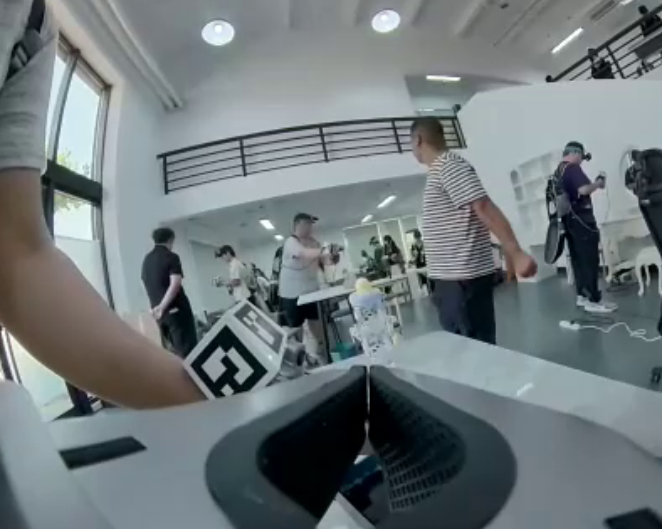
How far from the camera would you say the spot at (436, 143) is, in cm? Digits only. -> 114.9
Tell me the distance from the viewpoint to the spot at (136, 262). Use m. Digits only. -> 3.468
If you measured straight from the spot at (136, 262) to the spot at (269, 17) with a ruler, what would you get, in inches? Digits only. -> 199.1
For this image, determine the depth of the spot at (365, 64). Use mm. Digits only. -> 4504
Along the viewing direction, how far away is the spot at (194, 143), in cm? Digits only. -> 433.7
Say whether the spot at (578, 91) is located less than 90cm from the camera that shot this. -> No.
